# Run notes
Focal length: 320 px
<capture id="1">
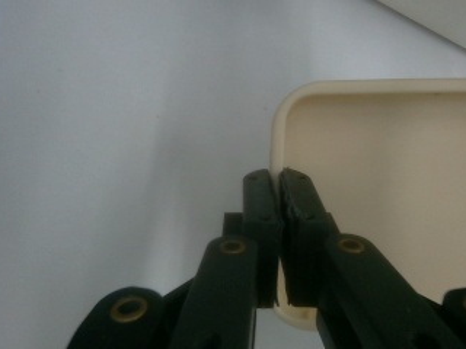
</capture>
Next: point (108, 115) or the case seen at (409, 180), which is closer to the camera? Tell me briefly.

The case seen at (409, 180) is the nearer one.

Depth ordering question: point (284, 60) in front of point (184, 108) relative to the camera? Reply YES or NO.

NO.

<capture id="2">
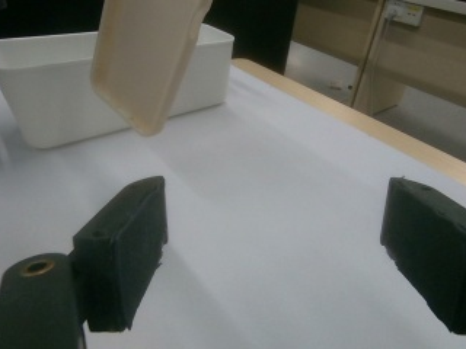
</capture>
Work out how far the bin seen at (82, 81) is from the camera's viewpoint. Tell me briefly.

Estimated at 0.333 metres.

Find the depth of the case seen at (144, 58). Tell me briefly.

It's roughly 0.240 metres from the lens.

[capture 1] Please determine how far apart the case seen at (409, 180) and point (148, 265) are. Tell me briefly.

Roughly 0.118 metres in a straight line.

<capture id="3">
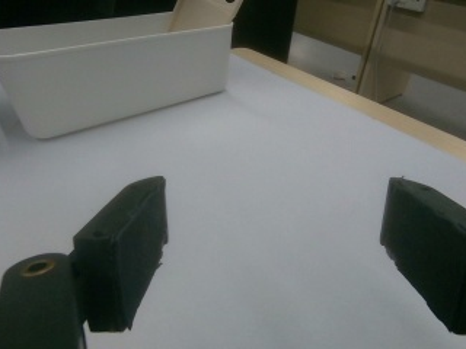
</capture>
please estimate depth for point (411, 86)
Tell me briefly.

2.293 metres or so.

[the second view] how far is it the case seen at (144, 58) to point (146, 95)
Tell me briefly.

Best guess: 0.027 metres.

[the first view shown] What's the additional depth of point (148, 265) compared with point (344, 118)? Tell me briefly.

Around 0.059 metres deeper.

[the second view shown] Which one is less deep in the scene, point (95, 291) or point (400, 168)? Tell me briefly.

Point (95, 291) sits closer.

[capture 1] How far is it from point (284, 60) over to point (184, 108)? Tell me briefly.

My estimate is 0.081 metres.

